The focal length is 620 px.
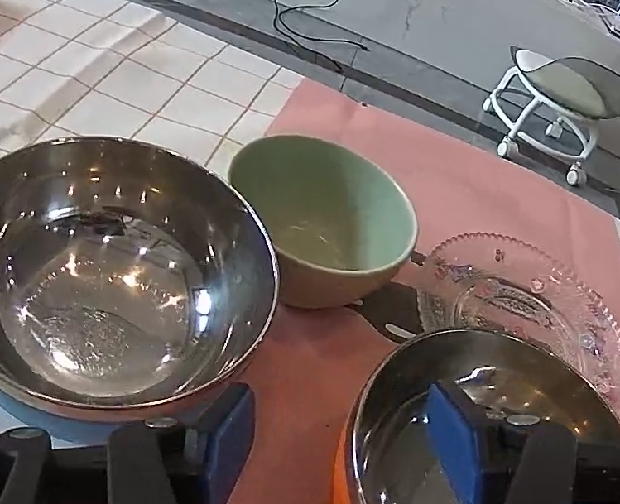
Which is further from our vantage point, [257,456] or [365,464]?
[257,456]

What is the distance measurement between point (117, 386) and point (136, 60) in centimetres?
28.3

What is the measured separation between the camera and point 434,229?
1.275 feet

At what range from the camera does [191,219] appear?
24.8 cm

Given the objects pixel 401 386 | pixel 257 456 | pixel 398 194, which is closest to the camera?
pixel 401 386

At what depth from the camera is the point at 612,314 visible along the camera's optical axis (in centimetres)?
38.2

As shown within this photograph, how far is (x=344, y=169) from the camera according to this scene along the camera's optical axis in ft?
1.070

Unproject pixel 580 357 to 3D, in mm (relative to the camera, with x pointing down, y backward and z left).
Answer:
(64, -344, -162)

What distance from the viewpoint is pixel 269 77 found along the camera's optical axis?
18.02 inches

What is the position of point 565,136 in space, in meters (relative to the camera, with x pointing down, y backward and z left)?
(-0.293, -1.449, -0.643)

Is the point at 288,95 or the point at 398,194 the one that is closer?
the point at 398,194

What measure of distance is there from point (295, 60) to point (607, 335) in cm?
108.8

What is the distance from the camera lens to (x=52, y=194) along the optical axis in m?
0.231

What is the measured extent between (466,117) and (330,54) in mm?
350

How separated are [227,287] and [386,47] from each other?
1.408 meters

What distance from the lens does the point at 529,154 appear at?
1.365 meters

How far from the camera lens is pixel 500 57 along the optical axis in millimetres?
1466

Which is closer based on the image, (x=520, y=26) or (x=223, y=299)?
(x=223, y=299)

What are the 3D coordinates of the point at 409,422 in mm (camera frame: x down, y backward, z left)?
(62, -219, -36)

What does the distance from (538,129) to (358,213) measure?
48.73 inches

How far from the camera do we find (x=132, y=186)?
0.804 feet

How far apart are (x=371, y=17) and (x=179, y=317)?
1397 mm

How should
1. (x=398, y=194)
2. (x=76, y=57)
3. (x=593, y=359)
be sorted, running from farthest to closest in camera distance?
(x=76, y=57) > (x=593, y=359) > (x=398, y=194)
